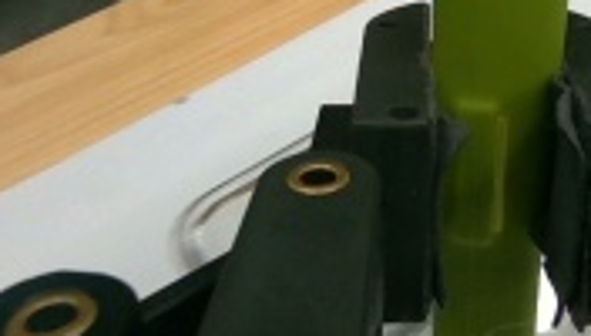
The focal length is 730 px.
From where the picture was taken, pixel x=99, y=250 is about 23.3 cm away.
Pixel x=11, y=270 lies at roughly 23.4 cm from the camera.
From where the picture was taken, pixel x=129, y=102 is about 29.9 cm away.
